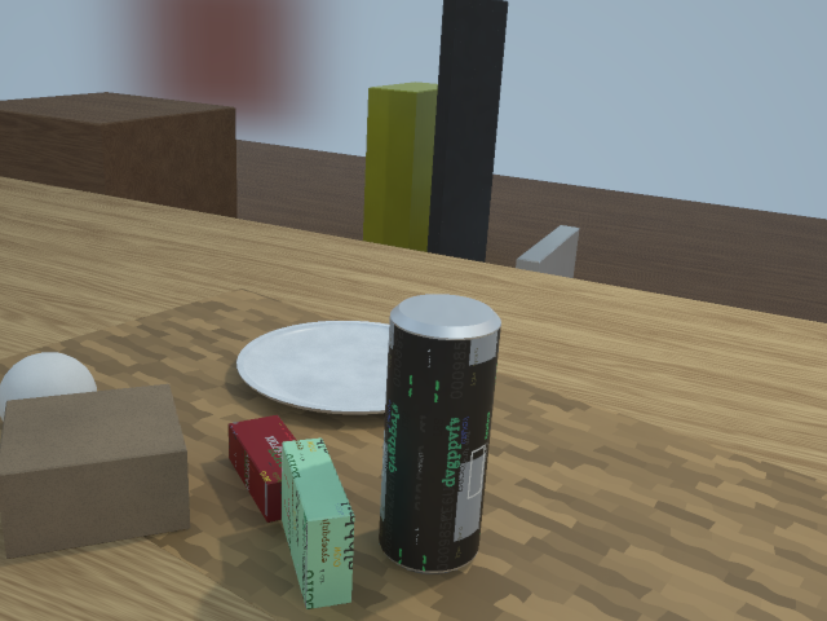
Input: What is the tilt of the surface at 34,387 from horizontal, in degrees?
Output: Approximately 51°
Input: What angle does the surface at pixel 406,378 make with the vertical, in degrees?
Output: Approximately 0°
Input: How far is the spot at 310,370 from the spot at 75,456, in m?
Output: Approximately 0.241 m
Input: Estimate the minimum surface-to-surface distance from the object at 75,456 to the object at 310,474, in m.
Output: Approximately 0.048 m
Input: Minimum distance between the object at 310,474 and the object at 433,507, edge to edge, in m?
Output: Approximately 0.023 m
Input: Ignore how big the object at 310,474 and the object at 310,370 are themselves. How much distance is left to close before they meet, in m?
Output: Approximately 0.104 m
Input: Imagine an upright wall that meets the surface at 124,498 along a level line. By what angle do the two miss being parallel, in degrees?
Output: Approximately 0°
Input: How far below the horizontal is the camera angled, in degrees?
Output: Approximately 20°
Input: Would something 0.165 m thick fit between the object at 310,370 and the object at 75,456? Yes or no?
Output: No
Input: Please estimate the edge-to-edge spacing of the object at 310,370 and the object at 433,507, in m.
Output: Approximately 0.107 m
